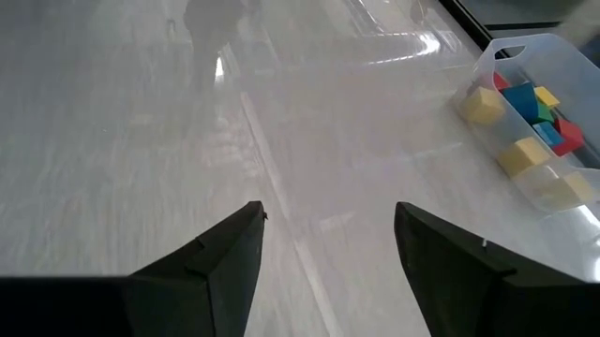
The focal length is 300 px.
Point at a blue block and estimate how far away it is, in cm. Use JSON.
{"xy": [519, 95], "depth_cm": 35.4}
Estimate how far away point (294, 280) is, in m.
0.240
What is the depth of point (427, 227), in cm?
8.4
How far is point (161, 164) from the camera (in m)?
0.266
